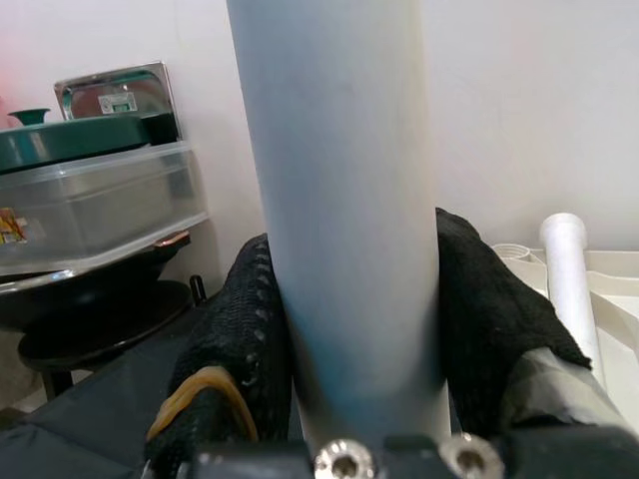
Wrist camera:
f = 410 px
Prompt: How much distance separates the camera from the green-lidded container @ column 90, row 190? (Unit: millimeters)
Response: 549

Prompt: The spot at column 158, row 65: how much farther than the tube @ column 339, row 199? (Unit: millimeters)
Response: 647

Prompt: Looking at this photo, what's the depth of the spot at column 333, row 341? (Unit: millimeters)
Response: 69

Prompt: Looking at this photo, would you say the spot at column 531, row 104 is nearer to the camera than the spot at column 330, row 424? (Y/N)
Response: N.

Prompt: Which would the camera see as farther away: the spot at column 395, row 189 or the spot at column 132, row 158?
Response: spot at column 132, row 158

Prompt: What's the distance from my viewpoint to the spot at column 39, row 49? (Unit: millimeters)
Response: 787

Prompt: Next, the distance between the spot at column 330, row 424 and the green-lidded container @ column 90, row 190. (Unit: millimeters)
Response: 579

